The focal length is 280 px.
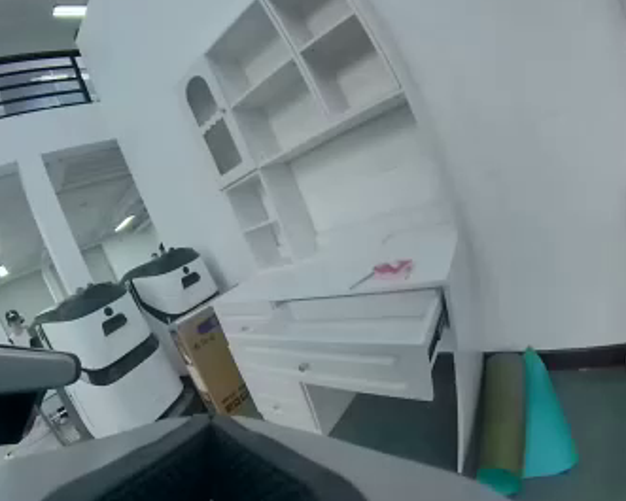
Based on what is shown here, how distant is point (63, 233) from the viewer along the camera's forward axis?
67.91 inches

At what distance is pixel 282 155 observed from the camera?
1.27 meters

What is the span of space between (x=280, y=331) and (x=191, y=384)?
1.01m

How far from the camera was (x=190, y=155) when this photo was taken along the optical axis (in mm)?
1843

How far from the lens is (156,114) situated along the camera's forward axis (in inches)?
73.12

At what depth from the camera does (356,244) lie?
1384 mm

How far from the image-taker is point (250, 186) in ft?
5.13

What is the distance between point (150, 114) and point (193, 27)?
2.649 ft

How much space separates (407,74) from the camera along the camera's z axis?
3.449ft

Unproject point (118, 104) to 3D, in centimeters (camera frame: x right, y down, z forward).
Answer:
(-166.3, -141.0, 205.8)

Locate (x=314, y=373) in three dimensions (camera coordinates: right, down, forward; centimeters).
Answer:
(1.7, 31.5, 72.0)

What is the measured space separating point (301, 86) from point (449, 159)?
733 millimetres

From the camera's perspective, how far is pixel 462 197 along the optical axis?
1.18m

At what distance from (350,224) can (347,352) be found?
911 mm

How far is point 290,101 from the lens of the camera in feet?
4.52

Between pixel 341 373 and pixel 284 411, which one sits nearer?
pixel 341 373

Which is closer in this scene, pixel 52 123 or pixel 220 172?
pixel 220 172

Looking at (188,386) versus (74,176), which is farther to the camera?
(74,176)

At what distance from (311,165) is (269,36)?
2.224 feet

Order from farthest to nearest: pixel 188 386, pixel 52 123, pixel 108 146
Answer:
pixel 108 146
pixel 52 123
pixel 188 386

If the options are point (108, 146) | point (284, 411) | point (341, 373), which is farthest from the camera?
point (108, 146)

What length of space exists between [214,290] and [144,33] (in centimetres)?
203.7

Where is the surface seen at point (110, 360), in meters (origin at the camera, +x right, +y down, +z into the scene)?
(-0.990, 0.565, 1.125)
